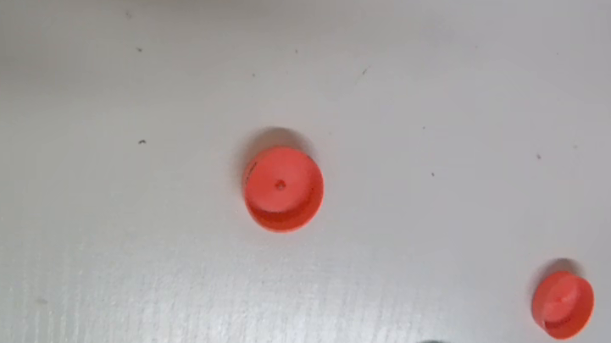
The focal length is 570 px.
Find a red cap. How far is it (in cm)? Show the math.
Location: (280, 174)
Edge pixels: (243, 189), (323, 189)
Size in the image = 323 - 243 = 80 px
Real size ≈ 2.6 cm
Distance from the camera = focal length · real size / size in the image = 570 · 2.6 / 80 = 18.5 cm
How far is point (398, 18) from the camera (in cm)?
19.1
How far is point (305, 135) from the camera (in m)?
0.189
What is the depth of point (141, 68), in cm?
16.8
